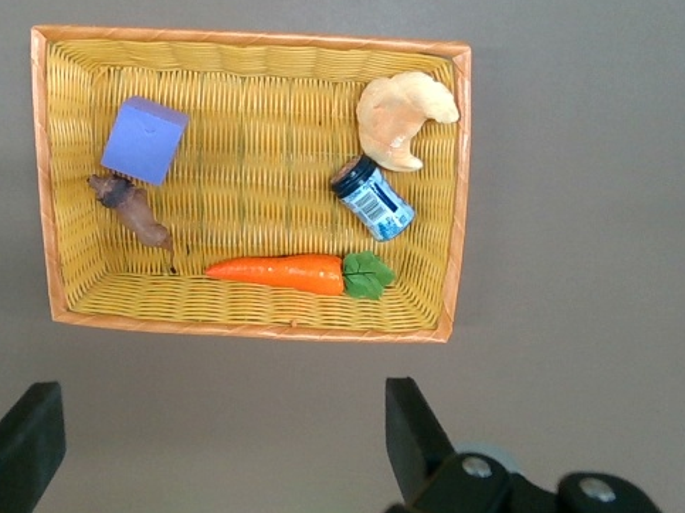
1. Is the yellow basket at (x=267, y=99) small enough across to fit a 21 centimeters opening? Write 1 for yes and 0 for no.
0
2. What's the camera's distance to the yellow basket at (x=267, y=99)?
21.6 inches.
